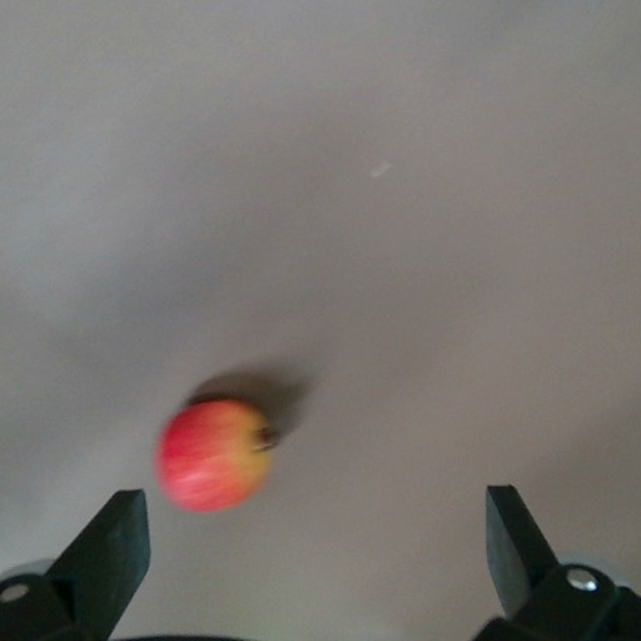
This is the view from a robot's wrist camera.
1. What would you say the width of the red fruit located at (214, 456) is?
Around 7.9 centimeters across.
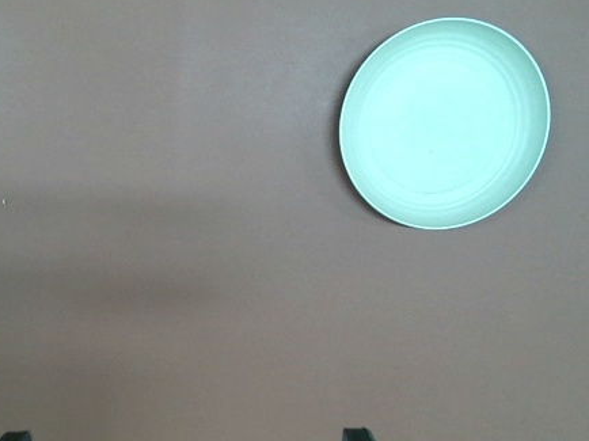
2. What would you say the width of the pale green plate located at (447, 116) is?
Around 22.6 centimeters across.
